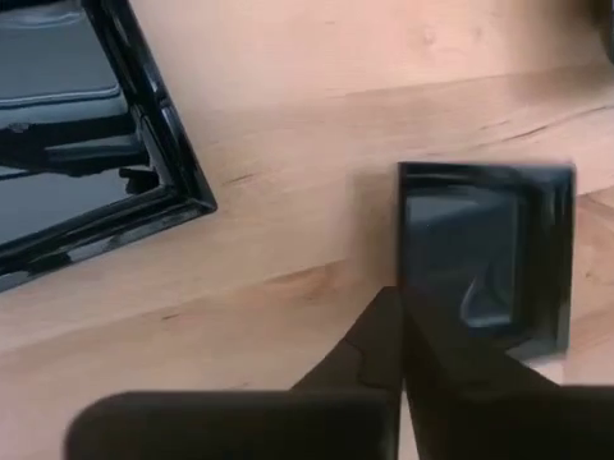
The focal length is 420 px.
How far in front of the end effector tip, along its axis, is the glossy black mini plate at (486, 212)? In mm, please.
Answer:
23 millimetres ahead.
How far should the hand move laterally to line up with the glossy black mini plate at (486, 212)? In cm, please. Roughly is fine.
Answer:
Estimate: 3 centimetres right.
